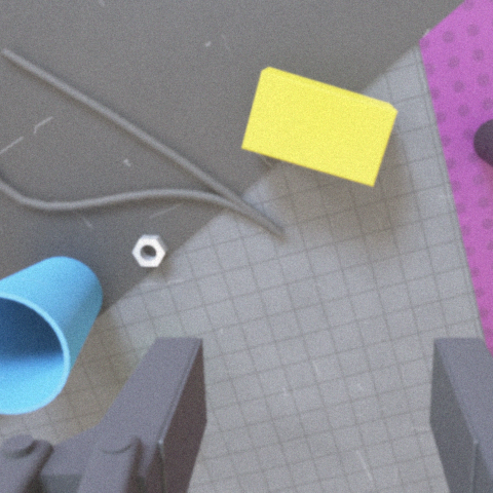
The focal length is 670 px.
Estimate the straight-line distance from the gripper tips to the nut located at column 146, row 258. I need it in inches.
13.6 inches.
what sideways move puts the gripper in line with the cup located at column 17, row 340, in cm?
20.4 centimeters to the left.
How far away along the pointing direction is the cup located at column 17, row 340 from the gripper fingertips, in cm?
28.4 centimeters.
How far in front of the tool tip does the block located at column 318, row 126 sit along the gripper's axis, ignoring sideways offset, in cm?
26.7 centimeters.
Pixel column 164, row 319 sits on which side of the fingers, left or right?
Left.
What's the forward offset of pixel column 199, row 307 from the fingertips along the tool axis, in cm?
32.2 centimeters.
